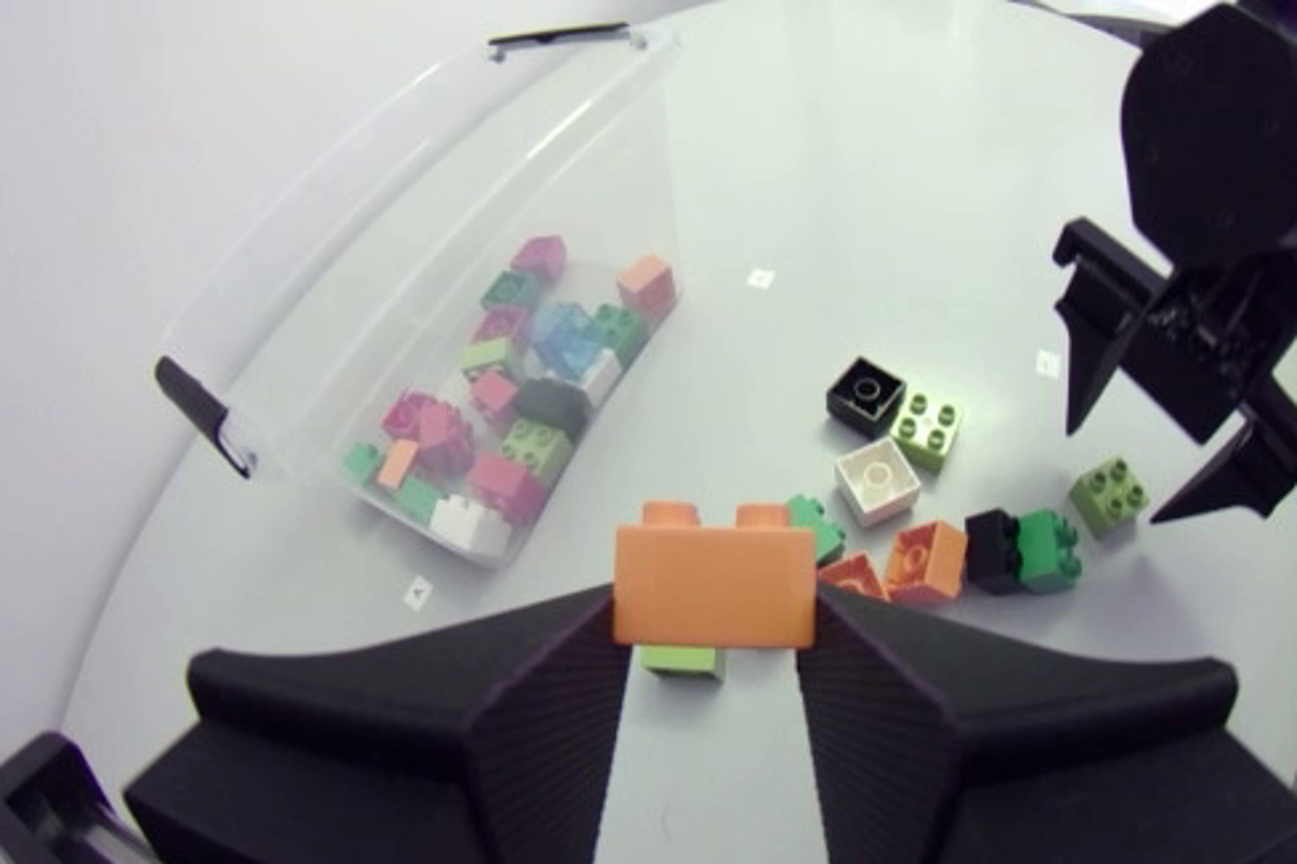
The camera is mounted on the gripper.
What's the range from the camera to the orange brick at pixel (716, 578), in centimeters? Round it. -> 9 cm.
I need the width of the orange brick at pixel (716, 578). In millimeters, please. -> Around 20 mm across.
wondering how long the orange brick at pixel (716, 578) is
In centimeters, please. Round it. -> Probably 3 cm.
